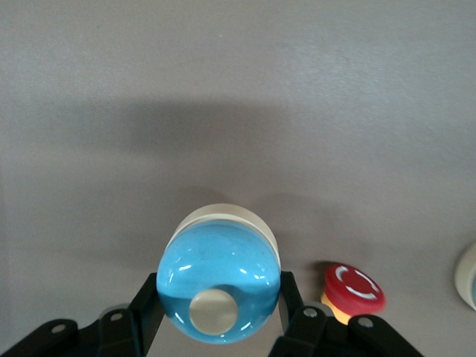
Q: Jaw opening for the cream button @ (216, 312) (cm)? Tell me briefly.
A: Around 2.0 centimetres across.
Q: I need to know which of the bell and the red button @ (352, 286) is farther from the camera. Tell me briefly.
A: I'd go with the red button.
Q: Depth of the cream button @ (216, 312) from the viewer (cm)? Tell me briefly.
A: Maybe 11.7 centimetres.
